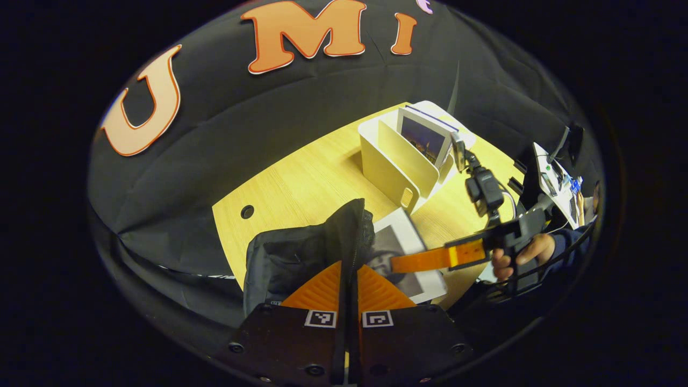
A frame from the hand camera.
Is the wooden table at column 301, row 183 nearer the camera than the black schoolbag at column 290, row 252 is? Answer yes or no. No
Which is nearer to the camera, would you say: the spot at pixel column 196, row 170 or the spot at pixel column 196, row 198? The spot at pixel column 196, row 170
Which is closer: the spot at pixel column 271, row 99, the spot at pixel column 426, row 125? The spot at pixel column 426, row 125
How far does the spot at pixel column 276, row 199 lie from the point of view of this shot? Approximately 52.8 centimetres
